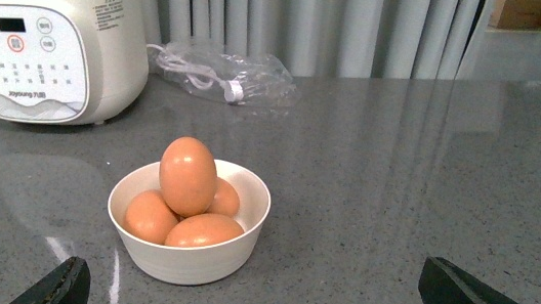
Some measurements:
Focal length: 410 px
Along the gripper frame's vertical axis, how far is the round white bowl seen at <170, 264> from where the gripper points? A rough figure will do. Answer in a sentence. The up/down offset of the round white bowl seen at <170, 264> from the tool axis, in the tool frame, is 12 centimetres down.
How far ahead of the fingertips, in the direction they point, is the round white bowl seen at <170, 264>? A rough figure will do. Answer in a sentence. In the gripper's forward direction, the gap from the tips to the round white bowl seen at <170, 264> measures 13 centimetres.
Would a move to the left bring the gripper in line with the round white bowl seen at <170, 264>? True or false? True.
